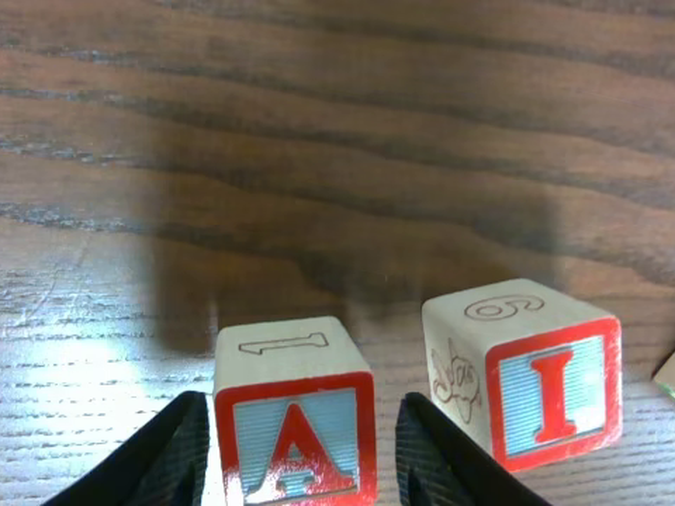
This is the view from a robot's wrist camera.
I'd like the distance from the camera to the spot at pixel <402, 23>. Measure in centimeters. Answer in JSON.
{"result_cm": 10.3}
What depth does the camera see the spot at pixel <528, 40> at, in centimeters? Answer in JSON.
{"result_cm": 11.1}
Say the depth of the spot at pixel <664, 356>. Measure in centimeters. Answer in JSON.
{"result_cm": 14.1}
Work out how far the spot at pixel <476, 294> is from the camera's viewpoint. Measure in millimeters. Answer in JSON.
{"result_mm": 116}
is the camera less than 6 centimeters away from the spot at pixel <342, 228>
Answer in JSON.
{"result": false}
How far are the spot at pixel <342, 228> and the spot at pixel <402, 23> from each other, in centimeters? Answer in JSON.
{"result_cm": 4.8}
